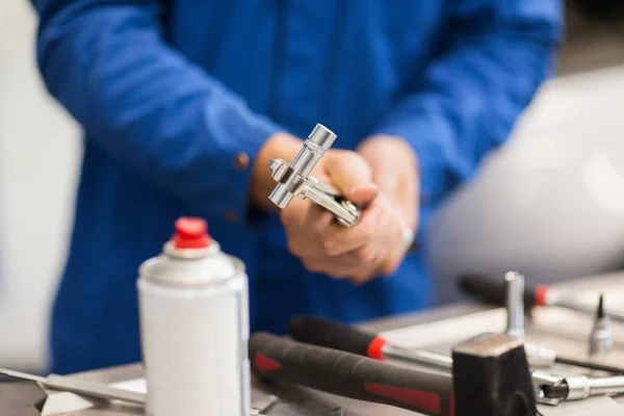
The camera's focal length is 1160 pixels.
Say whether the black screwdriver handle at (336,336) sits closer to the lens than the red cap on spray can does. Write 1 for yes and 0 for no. 0
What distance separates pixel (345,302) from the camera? 1262 mm
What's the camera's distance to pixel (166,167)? 1067 mm
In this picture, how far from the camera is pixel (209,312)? 750 mm
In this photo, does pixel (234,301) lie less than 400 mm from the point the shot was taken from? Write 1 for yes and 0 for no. 0
